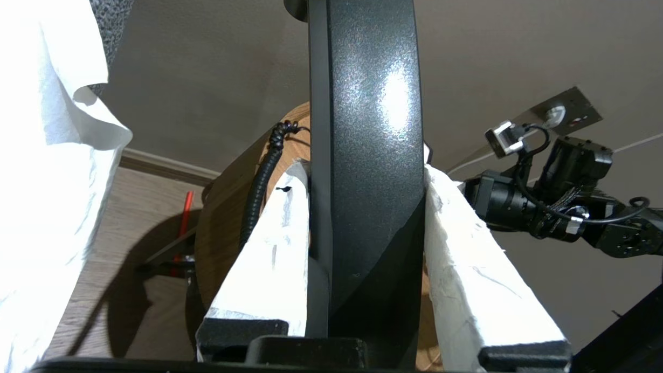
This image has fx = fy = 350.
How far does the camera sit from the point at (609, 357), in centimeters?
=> It's 49.1 cm away.
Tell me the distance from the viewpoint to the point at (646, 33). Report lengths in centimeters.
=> The depth is 57.2 cm.
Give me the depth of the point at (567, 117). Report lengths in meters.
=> Depth: 0.756 m.
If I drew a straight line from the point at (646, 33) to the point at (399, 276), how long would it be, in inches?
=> I get 29.3 in.
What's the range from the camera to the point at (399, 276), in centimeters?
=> Roughly 9.3 cm.
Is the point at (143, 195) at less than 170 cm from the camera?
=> yes
